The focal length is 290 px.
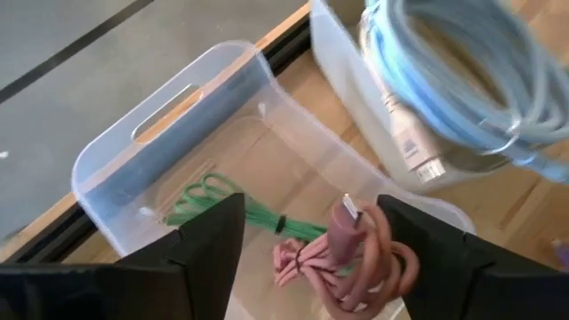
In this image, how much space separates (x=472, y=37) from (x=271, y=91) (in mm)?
156

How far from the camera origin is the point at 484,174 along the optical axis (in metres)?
0.153

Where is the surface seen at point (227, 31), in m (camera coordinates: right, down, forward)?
(-0.286, -0.632, 1.384)

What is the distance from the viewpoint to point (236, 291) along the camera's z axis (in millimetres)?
211

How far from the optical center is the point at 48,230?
0.700 feet

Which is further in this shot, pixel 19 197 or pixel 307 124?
pixel 19 197

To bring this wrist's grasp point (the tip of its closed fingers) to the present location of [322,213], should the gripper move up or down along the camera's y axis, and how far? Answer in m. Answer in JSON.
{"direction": "down", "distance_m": 0.021}

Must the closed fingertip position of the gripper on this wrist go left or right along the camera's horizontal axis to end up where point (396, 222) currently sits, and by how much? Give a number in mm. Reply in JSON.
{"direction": "right", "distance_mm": 24}

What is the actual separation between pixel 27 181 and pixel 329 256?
1.512 meters

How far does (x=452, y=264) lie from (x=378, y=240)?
18mm

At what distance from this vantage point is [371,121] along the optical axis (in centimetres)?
21.1

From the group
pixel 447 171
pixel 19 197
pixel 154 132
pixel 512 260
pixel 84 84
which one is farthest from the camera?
pixel 84 84

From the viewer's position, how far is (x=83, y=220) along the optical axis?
0.218 m

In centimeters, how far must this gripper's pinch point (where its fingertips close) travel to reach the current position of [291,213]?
12.1

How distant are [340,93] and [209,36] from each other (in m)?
1.314

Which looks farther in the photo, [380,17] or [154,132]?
[154,132]

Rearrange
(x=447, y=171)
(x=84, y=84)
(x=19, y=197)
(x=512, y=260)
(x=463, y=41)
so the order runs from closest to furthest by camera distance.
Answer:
1. (x=512, y=260)
2. (x=447, y=171)
3. (x=463, y=41)
4. (x=19, y=197)
5. (x=84, y=84)

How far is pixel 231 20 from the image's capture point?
1.406 m

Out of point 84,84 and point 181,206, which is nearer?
point 181,206

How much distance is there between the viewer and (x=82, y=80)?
4.311 feet

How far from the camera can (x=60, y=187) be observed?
1145 mm

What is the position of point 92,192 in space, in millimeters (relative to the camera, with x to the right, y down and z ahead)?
(-117, 18, 172)

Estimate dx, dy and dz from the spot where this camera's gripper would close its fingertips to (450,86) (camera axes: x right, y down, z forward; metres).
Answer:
(0.071, -0.056, 0.031)

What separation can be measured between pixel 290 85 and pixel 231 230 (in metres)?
0.207

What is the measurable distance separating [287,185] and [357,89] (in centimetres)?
9.2

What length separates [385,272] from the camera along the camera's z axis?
7.7 centimetres

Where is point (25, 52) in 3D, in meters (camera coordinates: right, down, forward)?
(-1.262, -0.534, 1.380)
